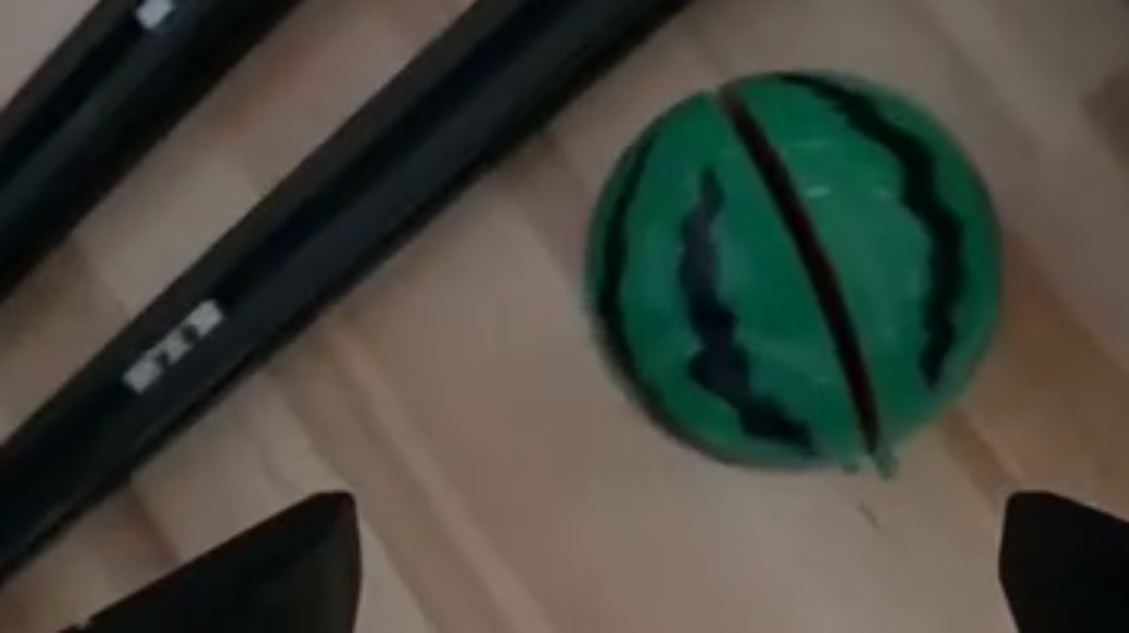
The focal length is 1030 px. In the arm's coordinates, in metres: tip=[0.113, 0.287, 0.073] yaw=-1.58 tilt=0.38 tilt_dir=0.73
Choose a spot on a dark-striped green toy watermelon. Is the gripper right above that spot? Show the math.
Dark-striped green toy watermelon: pixel (796, 233)
Where the gripper would land: (743, 480)
Gap right in the image ≈ 0.008 m
Gap up in the image ≈ 0.036 m
Image right, in the arm's axes = (cos(yaw), sin(yaw)) = (cos(-1.58), sin(-1.58)) = (-0.009, -1.000)
Image up, in the arm's axes = (-sin(yaw), cos(yaw)) = (1.000, -0.009)
Move = gap right · image right + gap up · image up = 0.008 · (-0.009, -1.000) + 0.036 · (1.000, -0.009) = (0.036, -0.008) m
Target = tip + move = (0.113, 0.287) + (0.036, -0.008) = (0.149, 0.279) m
Distance to move = √(0.036² + (-0.008)²) = 0.037 m
Lined up (within 0.02 m)? 0.037 ≥ 0.02, so no
